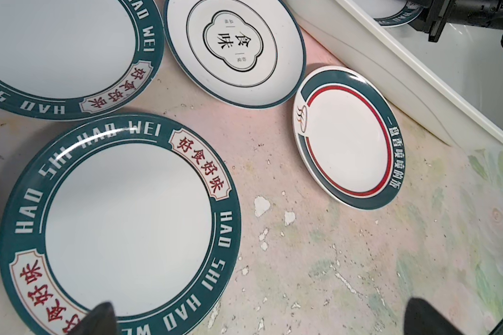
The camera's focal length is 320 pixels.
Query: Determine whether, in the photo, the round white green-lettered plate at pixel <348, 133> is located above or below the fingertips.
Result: The round white green-lettered plate at pixel <348, 133> appears above the fingertips in the photo.
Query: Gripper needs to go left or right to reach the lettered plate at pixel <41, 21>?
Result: The answer is left.
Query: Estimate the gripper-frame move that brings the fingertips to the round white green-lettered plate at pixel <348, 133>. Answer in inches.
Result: It's 4.5 inches right, 4.4 inches down and 12.1 inches forward.
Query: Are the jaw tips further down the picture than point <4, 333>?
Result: No.
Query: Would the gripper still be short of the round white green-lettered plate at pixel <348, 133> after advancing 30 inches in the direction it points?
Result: No
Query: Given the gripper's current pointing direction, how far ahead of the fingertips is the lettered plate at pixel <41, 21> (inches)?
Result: It's 9.2 inches.
